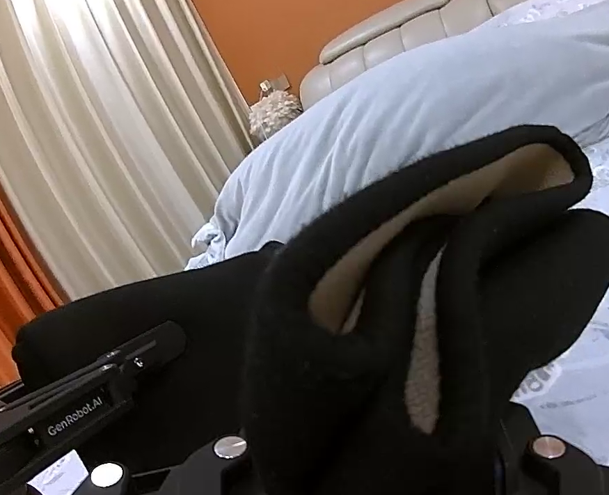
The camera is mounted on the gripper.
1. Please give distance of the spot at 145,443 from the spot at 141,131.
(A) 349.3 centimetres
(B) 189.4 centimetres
(B) 189.4 centimetres
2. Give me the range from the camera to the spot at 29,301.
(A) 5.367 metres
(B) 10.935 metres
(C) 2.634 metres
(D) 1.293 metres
(D) 1.293 metres
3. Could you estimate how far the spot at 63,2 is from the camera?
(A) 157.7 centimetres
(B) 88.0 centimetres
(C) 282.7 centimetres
(A) 157.7 centimetres
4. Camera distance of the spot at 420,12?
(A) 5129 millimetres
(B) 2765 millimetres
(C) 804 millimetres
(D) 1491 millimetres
(D) 1491 millimetres
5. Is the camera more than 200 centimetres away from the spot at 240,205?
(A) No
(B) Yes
(A) No
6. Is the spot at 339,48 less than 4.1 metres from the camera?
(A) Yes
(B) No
(A) Yes
